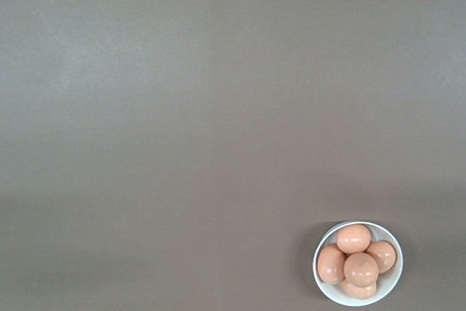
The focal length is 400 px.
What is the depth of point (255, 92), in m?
0.509
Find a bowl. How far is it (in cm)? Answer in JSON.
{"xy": [388, 278], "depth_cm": 52.9}
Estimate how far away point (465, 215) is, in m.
0.550
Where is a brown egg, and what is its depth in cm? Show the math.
Position in the image: (379, 250)
Endpoints: (374, 241), (391, 267)
Apparent size = sqrt((391 - 374)^2 + (267 - 241)^2) = 31 px
True size: about 3.9 cm
Depth = focal length * true size / apparent size = 400 * 3.9 / 31 = 50.3 cm
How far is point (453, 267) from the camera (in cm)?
56.6
